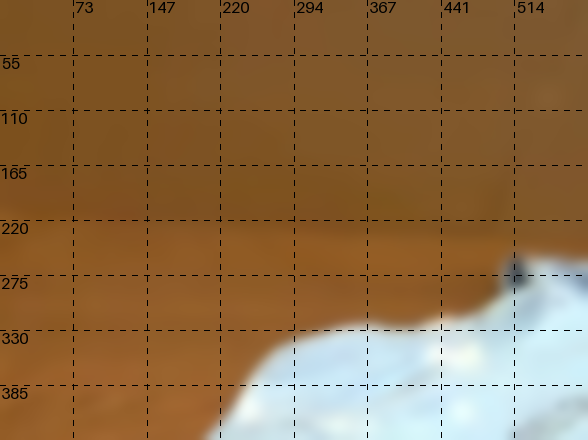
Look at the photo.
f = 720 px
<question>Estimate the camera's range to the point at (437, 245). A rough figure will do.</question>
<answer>The point at (437, 245) is at a depth of 66 cm.</answer>
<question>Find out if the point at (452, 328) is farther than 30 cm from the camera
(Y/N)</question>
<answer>Y</answer>
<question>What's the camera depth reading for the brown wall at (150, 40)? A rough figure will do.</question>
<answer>In camera coordinates, the brown wall at (150, 40) has a depth of 55 cm.</answer>
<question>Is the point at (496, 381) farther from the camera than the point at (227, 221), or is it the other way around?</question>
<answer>Of the two, the point at (496, 381) and the point at (227, 221), the farther is the point at (227, 221).</answer>
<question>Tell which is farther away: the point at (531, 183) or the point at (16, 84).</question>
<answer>Of the point at (531, 183) and the point at (16, 84), the more remote from the camera is the point at (531, 183).</answer>
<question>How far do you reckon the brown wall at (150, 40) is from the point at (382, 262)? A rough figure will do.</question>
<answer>Measured in 3D, the distance from the brown wall at (150, 40) to the point at (382, 262) is 26 cm.</answer>
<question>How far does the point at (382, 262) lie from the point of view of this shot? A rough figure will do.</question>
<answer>Relative to the camera, the point at (382, 262) sits at a depth of 61 cm.</answer>
